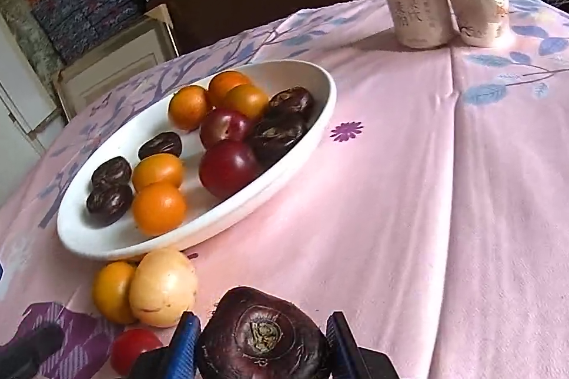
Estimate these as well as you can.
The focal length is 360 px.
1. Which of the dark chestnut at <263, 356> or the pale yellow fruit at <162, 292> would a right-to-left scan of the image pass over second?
The pale yellow fruit
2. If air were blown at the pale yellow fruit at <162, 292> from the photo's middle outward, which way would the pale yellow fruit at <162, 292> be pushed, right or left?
Left
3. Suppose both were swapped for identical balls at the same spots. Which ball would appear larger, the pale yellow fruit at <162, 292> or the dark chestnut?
The dark chestnut
